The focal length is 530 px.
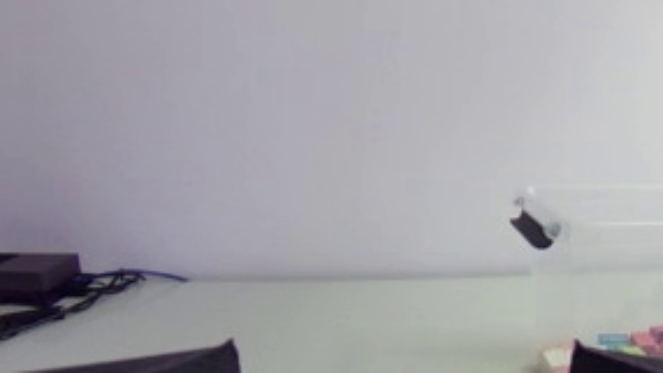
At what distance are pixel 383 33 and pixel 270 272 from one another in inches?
16.12

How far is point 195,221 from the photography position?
32.75 inches

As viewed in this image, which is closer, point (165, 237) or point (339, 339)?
point (339, 339)

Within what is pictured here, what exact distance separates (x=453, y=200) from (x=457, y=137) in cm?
9.6

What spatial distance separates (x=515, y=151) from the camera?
76.0 centimetres

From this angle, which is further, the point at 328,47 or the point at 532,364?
the point at 328,47

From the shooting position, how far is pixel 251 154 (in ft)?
2.647

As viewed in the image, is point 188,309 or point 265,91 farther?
point 265,91

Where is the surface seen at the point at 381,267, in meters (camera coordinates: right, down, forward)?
(0.077, 0.126, 0.808)

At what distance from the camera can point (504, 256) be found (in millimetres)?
784

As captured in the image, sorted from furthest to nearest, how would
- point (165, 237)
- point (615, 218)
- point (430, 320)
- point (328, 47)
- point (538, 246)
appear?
point (165, 237)
point (328, 47)
point (430, 320)
point (615, 218)
point (538, 246)

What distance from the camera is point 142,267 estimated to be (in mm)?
854

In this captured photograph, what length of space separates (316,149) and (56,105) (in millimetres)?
475

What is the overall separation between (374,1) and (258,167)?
30.8 cm

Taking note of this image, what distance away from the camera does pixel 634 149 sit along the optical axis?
736 mm

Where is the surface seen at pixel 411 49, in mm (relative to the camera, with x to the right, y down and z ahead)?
(115, -205, 757)

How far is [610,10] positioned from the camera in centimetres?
71.0

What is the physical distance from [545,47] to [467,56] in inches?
4.90

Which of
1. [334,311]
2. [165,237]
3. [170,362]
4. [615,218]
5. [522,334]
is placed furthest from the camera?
[165,237]

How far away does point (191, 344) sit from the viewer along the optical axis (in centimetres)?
58.7

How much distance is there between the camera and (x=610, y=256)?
1.038 ft

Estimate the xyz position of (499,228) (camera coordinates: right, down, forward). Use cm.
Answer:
(25.8, 6.3, 77.9)

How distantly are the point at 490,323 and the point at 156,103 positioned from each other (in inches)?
23.69
